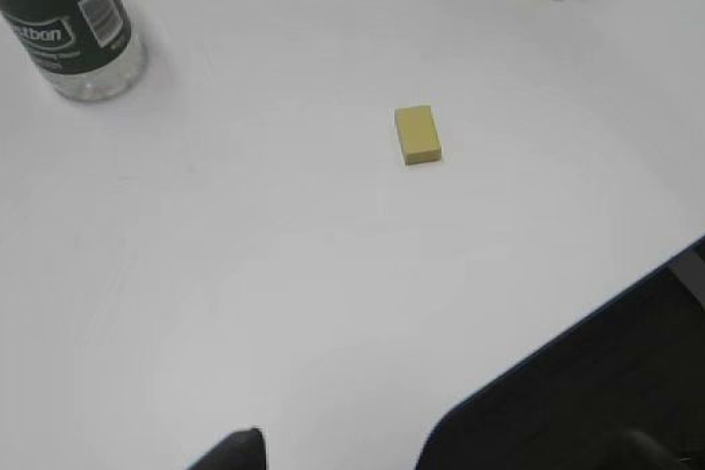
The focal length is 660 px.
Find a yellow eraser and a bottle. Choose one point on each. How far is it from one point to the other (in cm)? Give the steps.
Yellow eraser: pixel (415, 124), depth ≈ 37.9 cm
Bottle: pixel (85, 46), depth ≈ 35.7 cm
Gap across the image ≈ 17.9 cm
Depth gap = 37.9 - 35.7 = 2.2 cm
Distance = √(gap across the image² + depth gap²) = √(17.9² + 2.2²) = 18.0 cm
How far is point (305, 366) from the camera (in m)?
0.331
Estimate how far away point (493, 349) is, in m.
0.339
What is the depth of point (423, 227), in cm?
36.6
